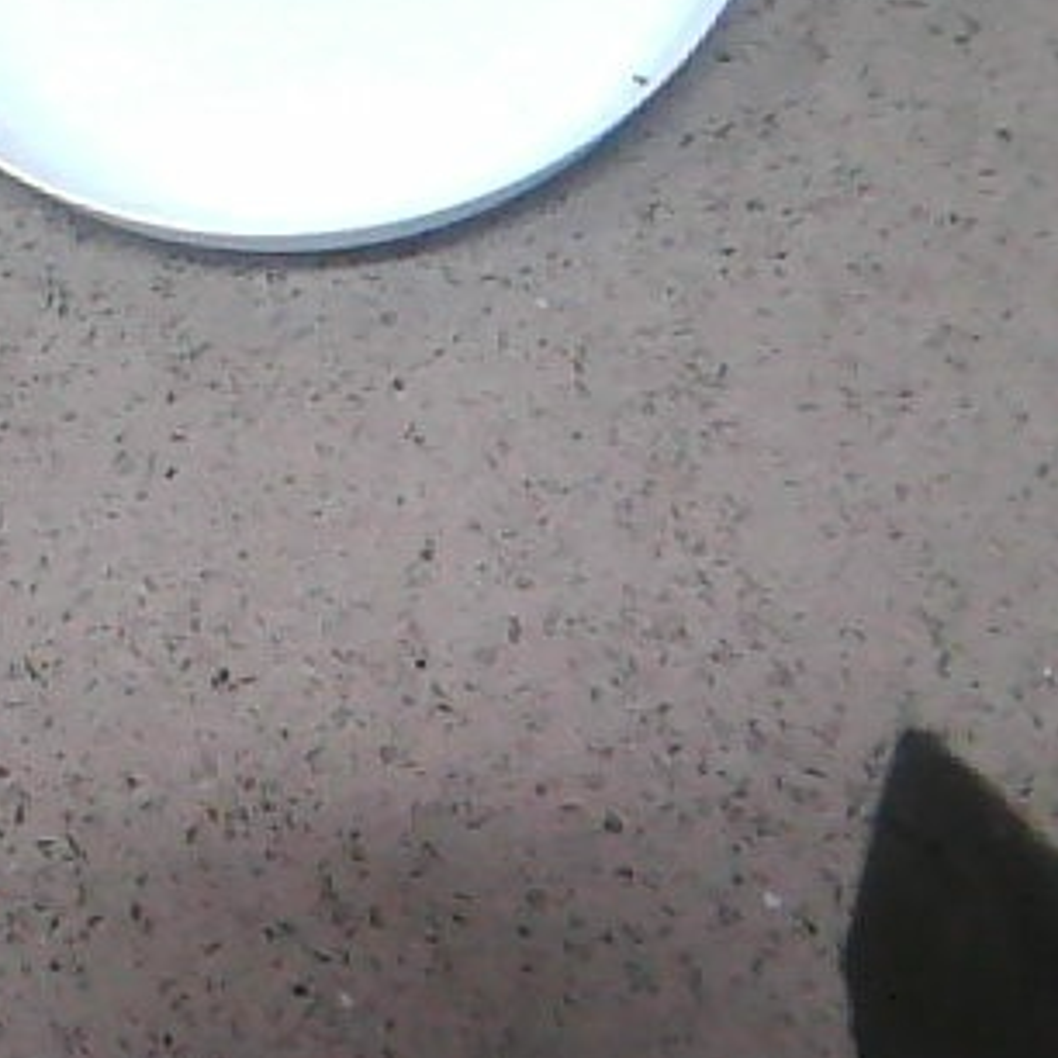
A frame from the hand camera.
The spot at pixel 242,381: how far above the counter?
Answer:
Its height is 0.0 centimetres.
